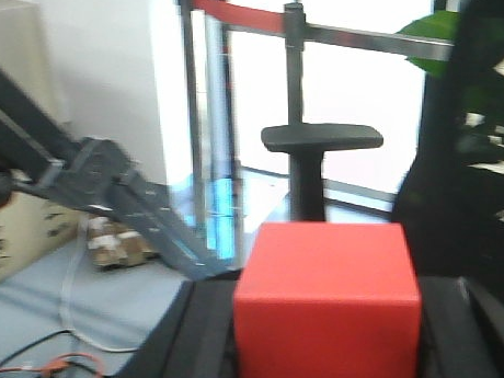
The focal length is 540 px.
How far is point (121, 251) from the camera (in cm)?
172.1
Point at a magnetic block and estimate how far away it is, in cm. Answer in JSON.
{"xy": [325, 335], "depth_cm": 8.8}
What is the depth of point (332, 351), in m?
0.089
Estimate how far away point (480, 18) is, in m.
0.862
